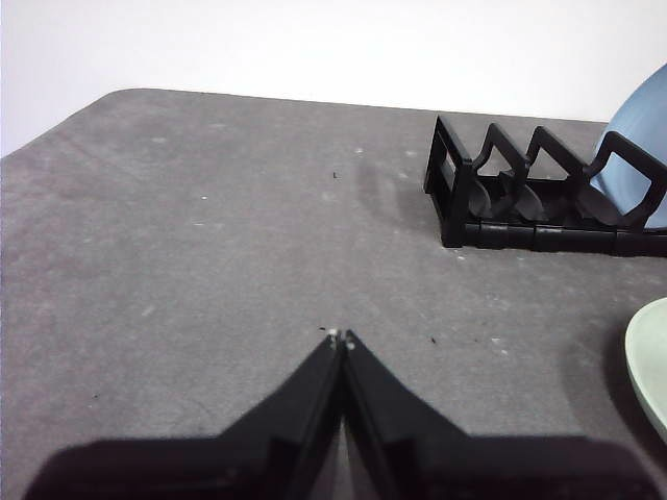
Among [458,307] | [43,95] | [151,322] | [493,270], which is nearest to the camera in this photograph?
[151,322]

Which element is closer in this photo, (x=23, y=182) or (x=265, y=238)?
(x=265, y=238)

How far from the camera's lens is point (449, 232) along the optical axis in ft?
1.311

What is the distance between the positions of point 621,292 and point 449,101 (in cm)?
47.0

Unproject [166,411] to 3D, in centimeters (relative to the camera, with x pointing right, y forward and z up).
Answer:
(-9.1, 24.8, -8.4)

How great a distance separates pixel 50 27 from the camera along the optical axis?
0.688m

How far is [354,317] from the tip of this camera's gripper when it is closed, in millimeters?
188

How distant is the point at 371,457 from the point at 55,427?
21.8cm

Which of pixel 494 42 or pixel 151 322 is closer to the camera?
pixel 151 322

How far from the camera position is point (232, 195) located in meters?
0.453

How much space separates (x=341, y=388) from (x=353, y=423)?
0.043ft

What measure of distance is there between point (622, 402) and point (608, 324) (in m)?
0.072

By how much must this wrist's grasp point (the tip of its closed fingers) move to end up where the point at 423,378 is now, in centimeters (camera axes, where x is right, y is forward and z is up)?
(4.9, 14.7, -4.9)

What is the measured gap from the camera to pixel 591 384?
285 millimetres

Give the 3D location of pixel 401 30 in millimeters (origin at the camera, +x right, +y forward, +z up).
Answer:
(88, 695, 322)

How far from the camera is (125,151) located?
522mm

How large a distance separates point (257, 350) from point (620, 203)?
362mm

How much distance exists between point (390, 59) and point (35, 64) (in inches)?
21.06

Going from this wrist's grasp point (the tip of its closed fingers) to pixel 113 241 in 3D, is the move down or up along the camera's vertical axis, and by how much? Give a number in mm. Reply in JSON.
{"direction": "up", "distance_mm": 34}

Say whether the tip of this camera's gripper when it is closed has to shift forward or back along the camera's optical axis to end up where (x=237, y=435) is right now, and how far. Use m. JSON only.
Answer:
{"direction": "back", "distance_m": 0.056}

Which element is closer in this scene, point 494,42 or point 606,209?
point 606,209

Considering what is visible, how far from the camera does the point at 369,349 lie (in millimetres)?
296

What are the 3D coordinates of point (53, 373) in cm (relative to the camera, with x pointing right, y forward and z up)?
(-15.9, 26.3, -6.8)

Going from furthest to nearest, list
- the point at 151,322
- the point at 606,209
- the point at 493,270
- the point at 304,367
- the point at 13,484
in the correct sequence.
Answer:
the point at 606,209
the point at 493,270
the point at 151,322
the point at 13,484
the point at 304,367

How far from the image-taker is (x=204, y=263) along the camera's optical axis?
0.358 metres

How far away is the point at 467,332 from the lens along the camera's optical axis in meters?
0.315

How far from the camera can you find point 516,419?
0.260 meters
